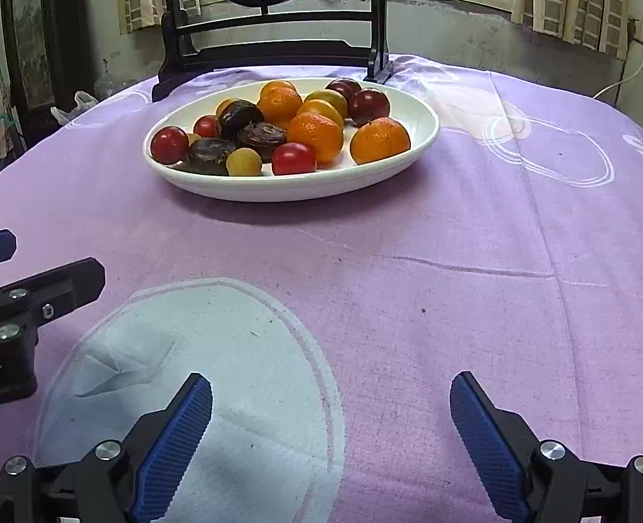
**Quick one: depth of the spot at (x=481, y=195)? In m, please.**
0.248 m

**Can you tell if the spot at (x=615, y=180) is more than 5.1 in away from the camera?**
yes

